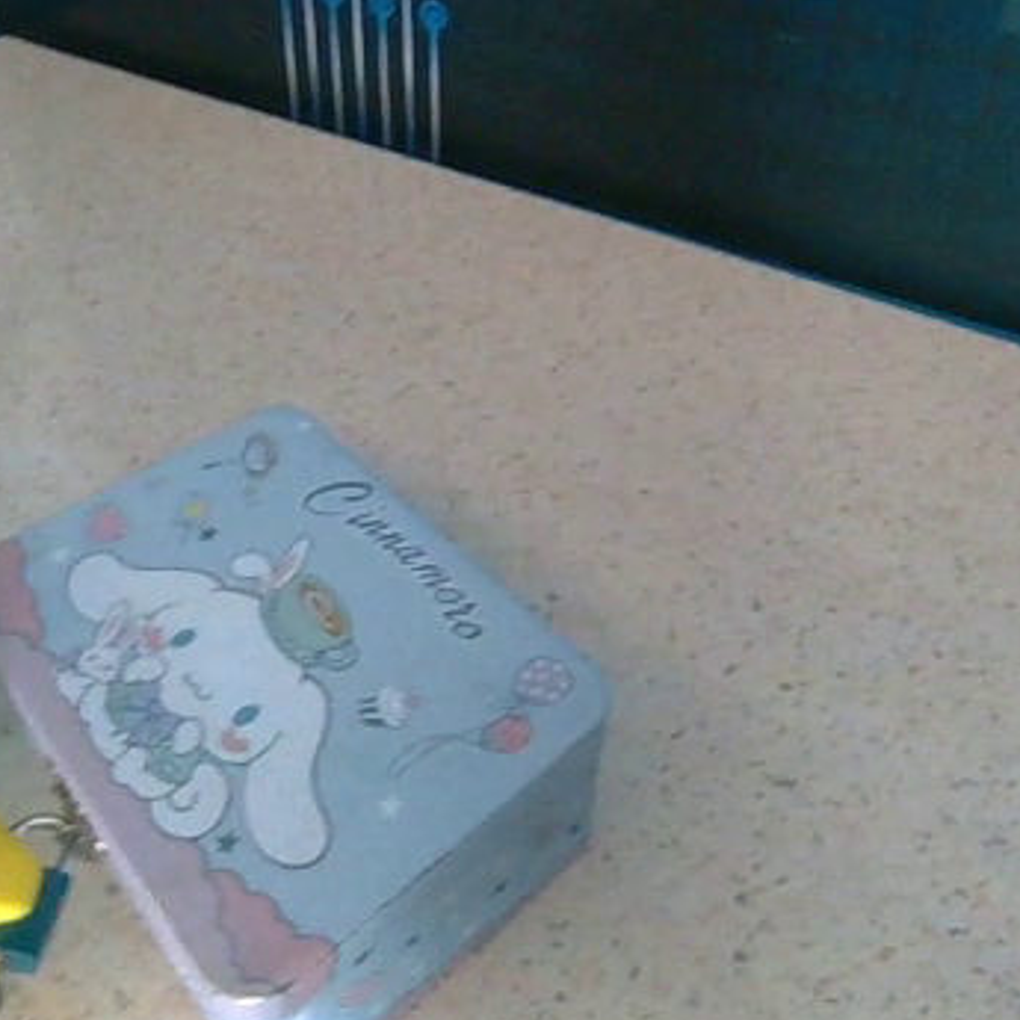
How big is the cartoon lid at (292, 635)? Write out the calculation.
True span: about 12.7 cm
Edges: (94, 819), (418, 520)
Apparent span = sqrt((418 - 94)^2 + (819 - 520)^2) = 441 px
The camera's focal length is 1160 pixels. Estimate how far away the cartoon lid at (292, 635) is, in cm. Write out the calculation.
Depth = focal length * true span / apparent span = 1160 * 12.7 / 441 = 33.4 cm
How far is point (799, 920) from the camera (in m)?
0.35
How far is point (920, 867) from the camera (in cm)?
36.3
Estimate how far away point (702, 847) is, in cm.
36.8
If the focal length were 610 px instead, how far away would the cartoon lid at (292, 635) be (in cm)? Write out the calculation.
Depth = focal length * true span / apparent span = 610 * 12.7 / 441 = 17.6 cm
